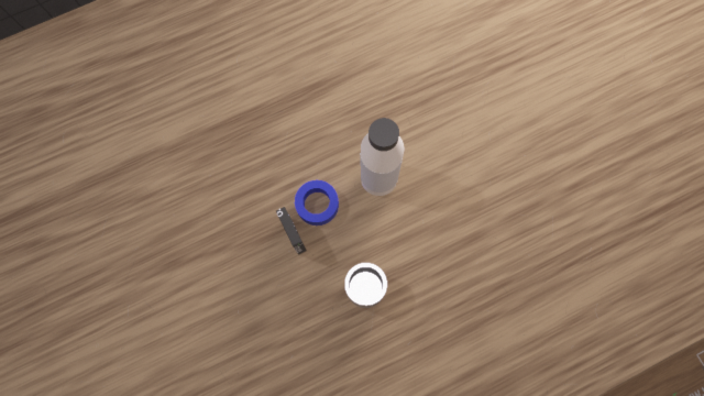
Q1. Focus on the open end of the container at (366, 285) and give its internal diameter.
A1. 0.038 m

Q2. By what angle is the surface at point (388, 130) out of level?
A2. 0 degrees

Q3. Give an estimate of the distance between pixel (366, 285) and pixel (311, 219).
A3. 0.100 m

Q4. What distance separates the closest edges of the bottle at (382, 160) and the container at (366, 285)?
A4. 0.091 m

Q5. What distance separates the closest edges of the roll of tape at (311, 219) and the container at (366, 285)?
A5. 0.068 m

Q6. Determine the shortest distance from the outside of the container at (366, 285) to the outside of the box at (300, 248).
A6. 0.060 m

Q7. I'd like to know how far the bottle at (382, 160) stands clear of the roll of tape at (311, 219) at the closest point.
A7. 0.034 m

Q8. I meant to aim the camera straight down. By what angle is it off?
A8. 16 degrees

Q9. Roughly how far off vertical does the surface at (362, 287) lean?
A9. 90 degrees

